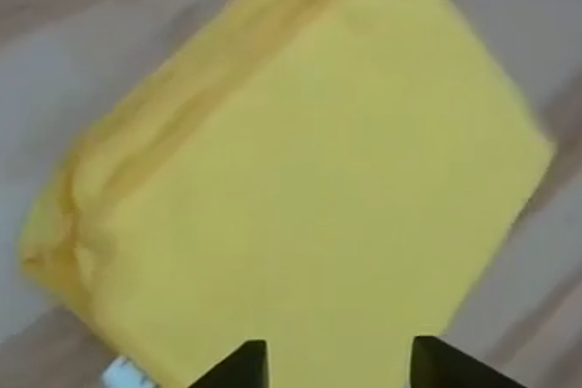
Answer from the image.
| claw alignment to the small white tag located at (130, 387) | 6.6 centimeters to the left, 5.4 centimeters down |
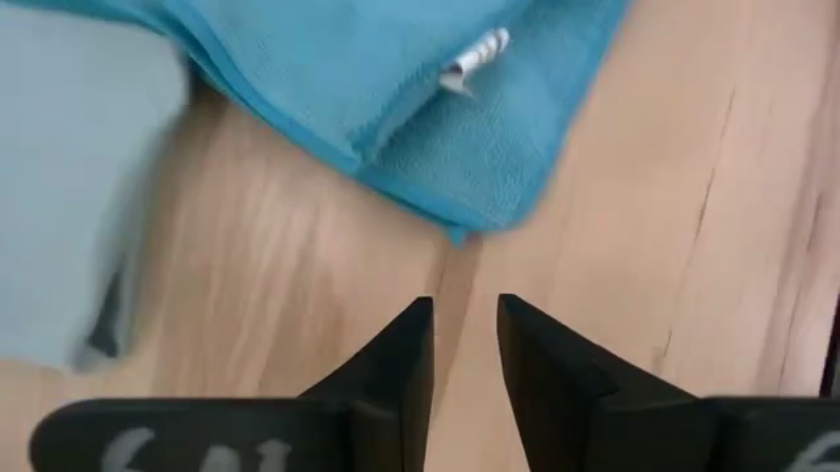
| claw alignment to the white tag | 0.7 centimeters to the right, 6.5 centimeters up |
